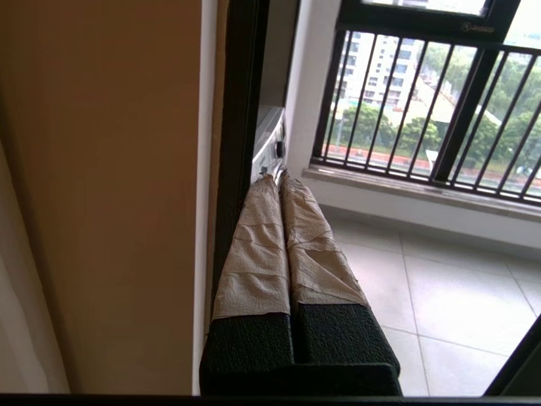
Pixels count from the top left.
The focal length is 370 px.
(1) Quick one: the spot at pixel <536, 20> or the spot at pixel <32, 103>, which is farther out from the camera?
Solution: In terms of distance to the camera, between the spot at pixel <32, 103> and the spot at pixel <536, 20> the larger belongs to the spot at pixel <536, 20>.
(2) Is the spot at pixel <211, 169> or is the spot at pixel <64, 105> the farther one from the camera?
Solution: Looking at the spot at pixel <211, 169> and the spot at pixel <64, 105>, the one further back is the spot at pixel <211, 169>.
(3) How far from the camera would you say the spot at pixel <277, 155> is?
Solution: In camera coordinates, the spot at pixel <277, 155> has a depth of 1174 millimeters.
(4) Let me know whether the spot at pixel <359, 93> is farther from the camera than 1100 millimeters.
Solution: yes
(5) How much distance separates the camera from the spot at pixel <17, 170>?
Solution: Relative to the camera, the spot at pixel <17, 170> sits at a depth of 508 millimeters.
